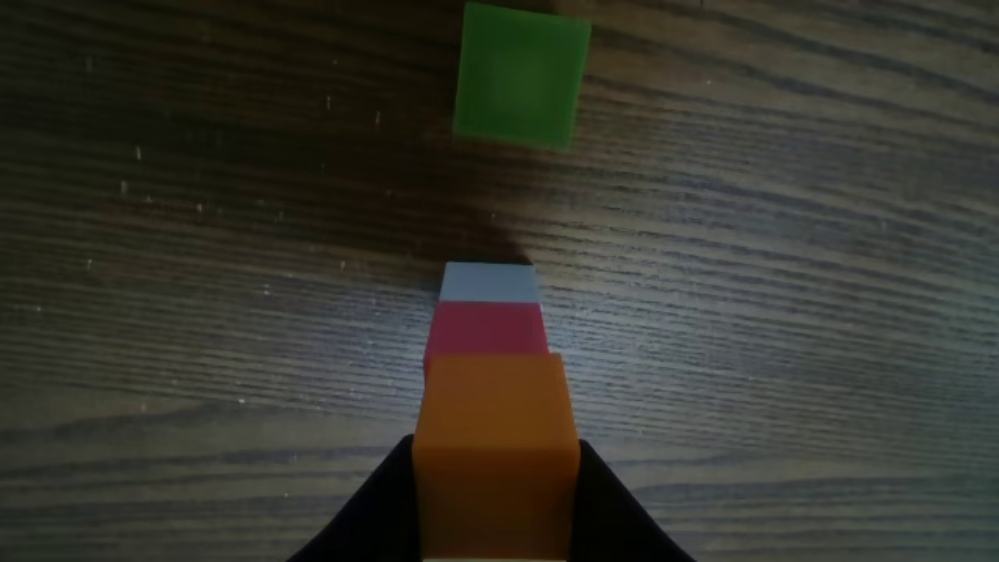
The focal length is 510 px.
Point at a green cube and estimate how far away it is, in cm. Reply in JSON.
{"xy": [519, 106], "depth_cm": 11.2}
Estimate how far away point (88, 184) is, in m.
0.14
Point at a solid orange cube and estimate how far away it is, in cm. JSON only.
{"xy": [497, 442], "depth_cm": 8.0}
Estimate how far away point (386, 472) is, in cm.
8.3
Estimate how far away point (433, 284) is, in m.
0.15
